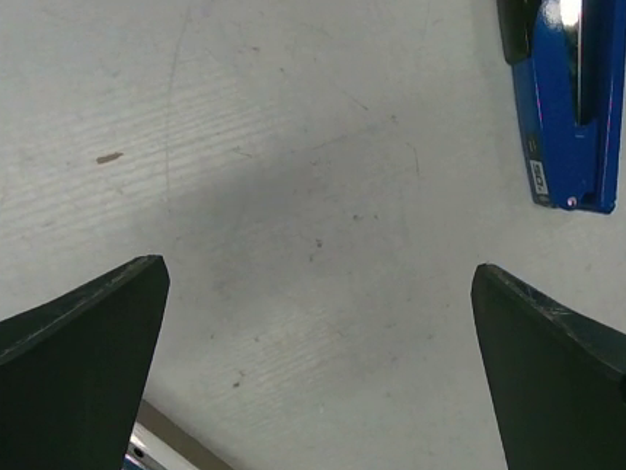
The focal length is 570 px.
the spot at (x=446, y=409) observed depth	0.327 m.
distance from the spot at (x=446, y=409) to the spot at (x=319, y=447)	0.075 m.
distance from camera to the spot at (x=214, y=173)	0.291 m.
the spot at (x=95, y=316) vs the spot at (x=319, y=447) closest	The spot at (x=95, y=316).
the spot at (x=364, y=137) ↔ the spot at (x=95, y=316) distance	0.214 m.
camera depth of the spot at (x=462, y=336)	0.324 m.
